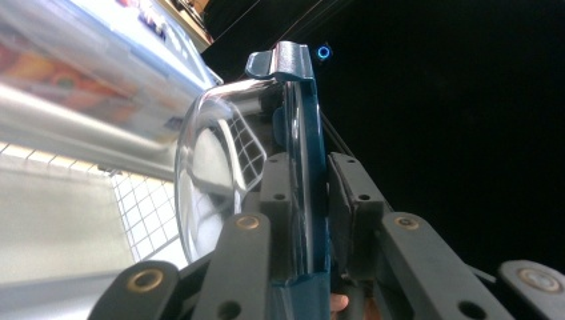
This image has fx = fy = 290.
camera depth of the point at column 200, row 36: 64.9 in
camera-to-point at column 87, row 99 distance: 7.1 in
the point at column 179, row 288 camera distance: 2.4 in
the point at column 499, row 186 distance from viewpoint: 42.6 in
the point at column 383, row 34 depth estimate: 52.8 in
proximity winner the point at column 460, row 230 vs the point at column 325, row 62: The point at column 460, row 230
dist the point at column 200, row 36 to the point at column 460, row 230: 63.3 in
d(the point at column 325, row 62, the point at column 179, row 288): 58.0 in
